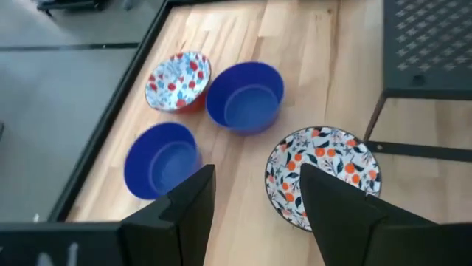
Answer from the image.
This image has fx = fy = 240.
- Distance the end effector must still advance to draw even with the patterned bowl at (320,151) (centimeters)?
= 18.3
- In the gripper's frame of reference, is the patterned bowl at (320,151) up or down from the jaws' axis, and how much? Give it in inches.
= down by 2.7
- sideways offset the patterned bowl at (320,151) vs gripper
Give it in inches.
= right by 3.7
